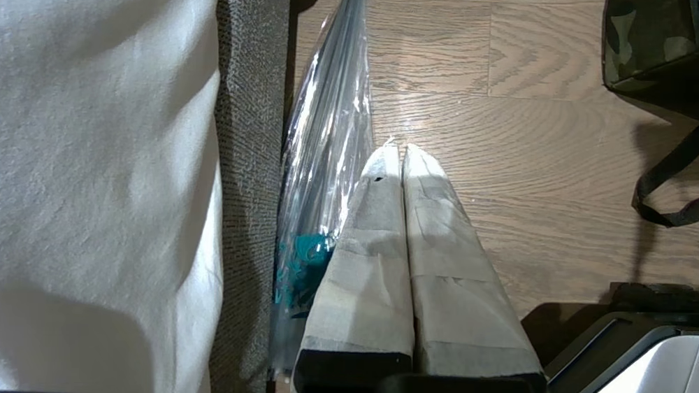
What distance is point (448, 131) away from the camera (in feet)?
1.958

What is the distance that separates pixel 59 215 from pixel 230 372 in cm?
22.9

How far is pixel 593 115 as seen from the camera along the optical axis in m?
0.590

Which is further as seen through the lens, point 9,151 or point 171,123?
point 171,123

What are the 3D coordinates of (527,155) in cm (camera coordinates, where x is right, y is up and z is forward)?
(23.4, 5.4, 59.2)

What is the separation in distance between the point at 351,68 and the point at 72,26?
0.451 m

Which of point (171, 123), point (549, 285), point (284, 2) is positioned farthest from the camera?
point (549, 285)

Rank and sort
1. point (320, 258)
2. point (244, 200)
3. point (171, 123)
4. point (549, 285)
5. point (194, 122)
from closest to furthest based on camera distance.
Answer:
point (171, 123), point (194, 122), point (244, 200), point (320, 258), point (549, 285)

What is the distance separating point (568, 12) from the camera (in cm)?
59.5

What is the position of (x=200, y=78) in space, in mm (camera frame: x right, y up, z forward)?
(-81, 64, 246)

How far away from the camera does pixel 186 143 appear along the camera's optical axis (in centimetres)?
22.5

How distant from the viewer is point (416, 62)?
1.972ft

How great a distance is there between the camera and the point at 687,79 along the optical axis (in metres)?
0.487

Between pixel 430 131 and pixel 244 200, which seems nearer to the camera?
pixel 244 200

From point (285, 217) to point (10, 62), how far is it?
40.4 cm

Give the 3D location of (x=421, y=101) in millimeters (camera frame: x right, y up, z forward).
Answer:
(96, 126, 599)

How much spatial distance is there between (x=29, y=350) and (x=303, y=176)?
16.35 inches

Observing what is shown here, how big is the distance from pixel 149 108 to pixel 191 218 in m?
0.063

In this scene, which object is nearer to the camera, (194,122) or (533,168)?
(194,122)

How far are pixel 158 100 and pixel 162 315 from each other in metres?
0.102

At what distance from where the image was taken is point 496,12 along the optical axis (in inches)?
23.56

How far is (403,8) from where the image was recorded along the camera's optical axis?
0.603 m

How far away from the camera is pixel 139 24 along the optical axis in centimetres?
18.6
